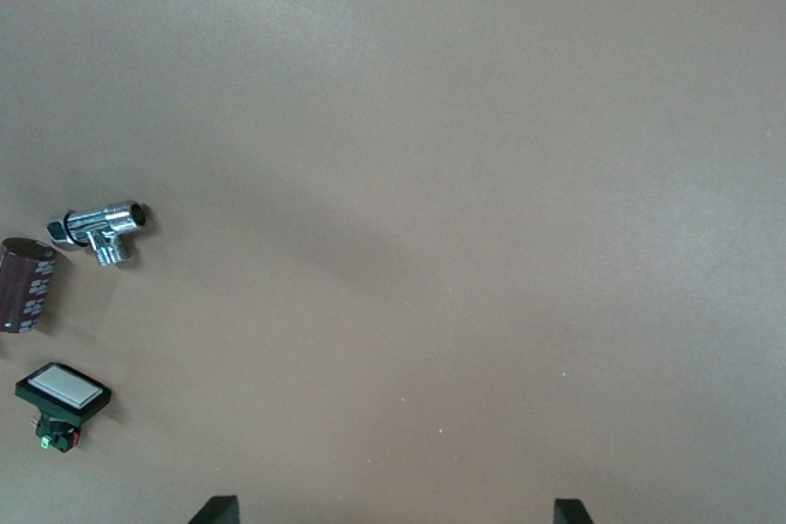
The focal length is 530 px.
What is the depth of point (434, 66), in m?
0.311
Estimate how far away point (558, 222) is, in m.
0.331
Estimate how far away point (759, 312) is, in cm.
33.6
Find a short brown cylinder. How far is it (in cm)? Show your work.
Pixel: (28, 259)
Opposite edges: (7, 331), (32, 238)
Apparent size = √((32 − 7)² + (331 − 238)²) = 96 px
Actual size ≈ 6.6 cm
Distance from the camera = focal length × actual size / apparent size = 530 × 6.6 / 96 = 36.4 cm
